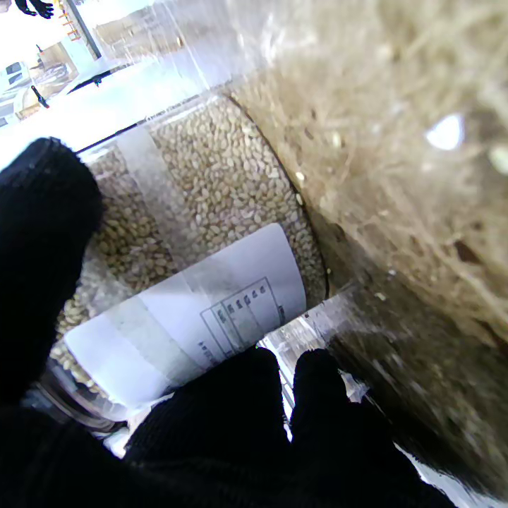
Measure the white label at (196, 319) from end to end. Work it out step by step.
True size: about 6.0 cm
Edges: (92, 377), (295, 264)
Size in pixels = sqrt((295 - 92)^2 + (377 - 264)^2) = 232 px
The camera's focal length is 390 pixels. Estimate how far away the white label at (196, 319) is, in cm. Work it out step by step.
Depth = focal length * true size / size in pixels = 390 * 6.0 / 232 = 10.1 cm
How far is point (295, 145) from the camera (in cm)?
9.0
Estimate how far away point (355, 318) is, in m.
0.112
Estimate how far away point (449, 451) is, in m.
0.096
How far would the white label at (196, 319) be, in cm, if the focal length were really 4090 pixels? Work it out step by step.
Depth = focal length * true size / size in pixels = 4090 * 6.0 / 232 = 105.8 cm
